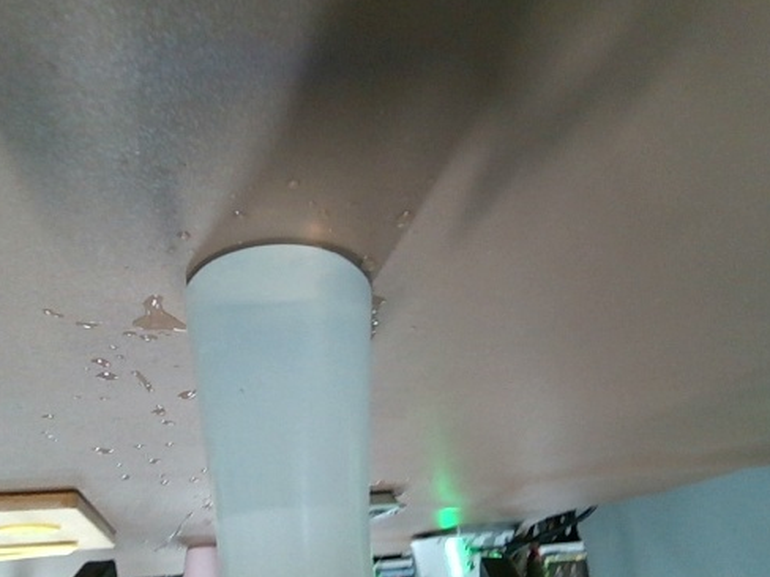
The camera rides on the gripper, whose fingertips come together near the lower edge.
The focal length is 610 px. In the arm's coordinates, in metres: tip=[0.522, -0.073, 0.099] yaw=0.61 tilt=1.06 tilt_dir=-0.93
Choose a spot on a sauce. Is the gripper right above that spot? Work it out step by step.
Sauce: at (283, 435)
Going straight down, the gripper lands at: (284, 233)
Gap right in the picture ≈ -0.004 m
Gap up in the picture ≈ -0.012 m
Picture right, in the arm's axes = (cos(yaw), sin(yaw)) = (cos(0.61), sin(0.61)) = (0.820, 0.573)
Picture up, in the arm's axes = (-sin(yaw), cos(yaw)) = (-0.573, 0.820)
Move = gap right × picture right + gap up × picture up = -0.004 × (0.820, 0.573) + (-0.012) × (-0.573, 0.820) = (0.004, -0.012) m
Target = tip + move = (0.522, -0.073) + (0.004, -0.012) = (0.526, -0.085) m
Distance to move = √(0.004² + (-0.012)²) = 0.013 m
Lined up (within 0.02 m)? 0.013 < 0.02, so yes
